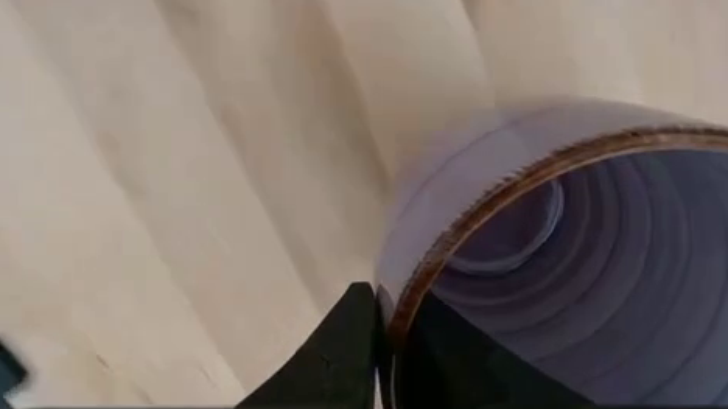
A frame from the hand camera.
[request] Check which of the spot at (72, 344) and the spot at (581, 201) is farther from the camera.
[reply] spot at (72, 344)
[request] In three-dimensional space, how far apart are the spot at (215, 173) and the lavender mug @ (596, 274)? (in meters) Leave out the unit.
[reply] 0.131
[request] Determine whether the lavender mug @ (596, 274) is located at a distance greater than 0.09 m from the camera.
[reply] Yes
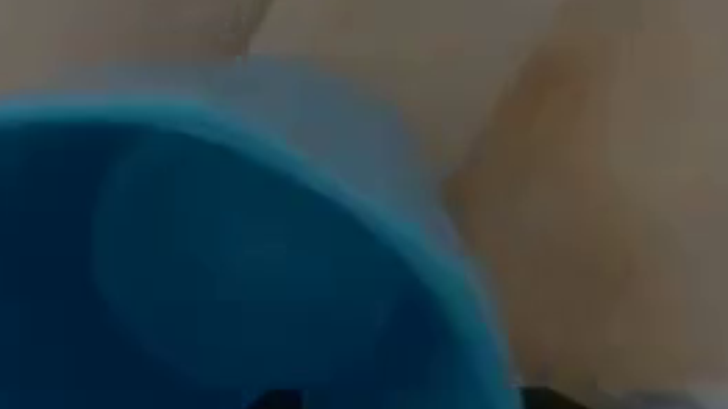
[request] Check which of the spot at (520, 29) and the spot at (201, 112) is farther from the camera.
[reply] spot at (520, 29)
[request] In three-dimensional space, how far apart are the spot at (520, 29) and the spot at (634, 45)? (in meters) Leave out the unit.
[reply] 0.020
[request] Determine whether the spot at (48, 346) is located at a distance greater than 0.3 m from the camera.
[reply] No
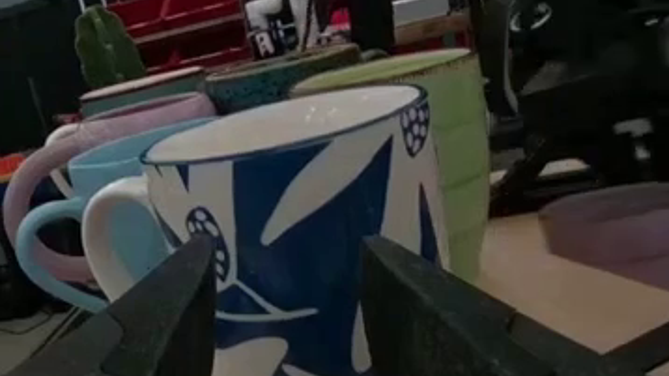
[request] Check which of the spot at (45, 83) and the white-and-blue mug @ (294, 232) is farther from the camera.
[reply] spot at (45, 83)
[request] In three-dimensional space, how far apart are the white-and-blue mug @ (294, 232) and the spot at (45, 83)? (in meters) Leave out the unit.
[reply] 4.603
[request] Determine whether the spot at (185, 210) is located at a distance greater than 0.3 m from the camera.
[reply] No
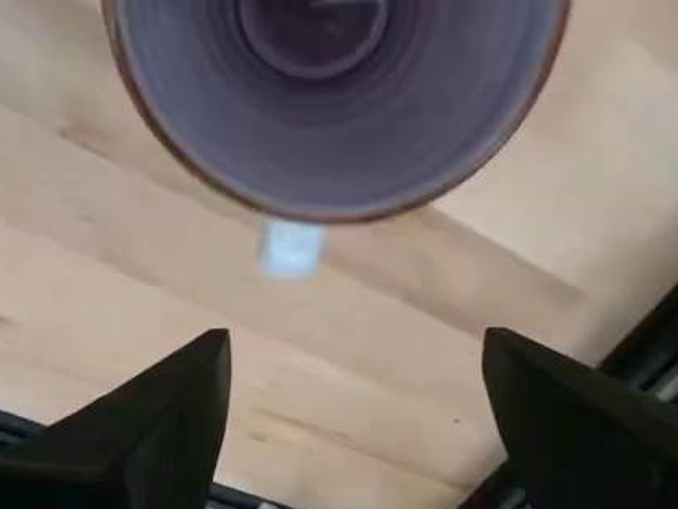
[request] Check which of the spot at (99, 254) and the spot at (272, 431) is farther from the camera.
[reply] spot at (272, 431)
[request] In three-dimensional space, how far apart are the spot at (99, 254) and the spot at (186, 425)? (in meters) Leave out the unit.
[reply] 0.169
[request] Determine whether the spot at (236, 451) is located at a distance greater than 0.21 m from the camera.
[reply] Yes
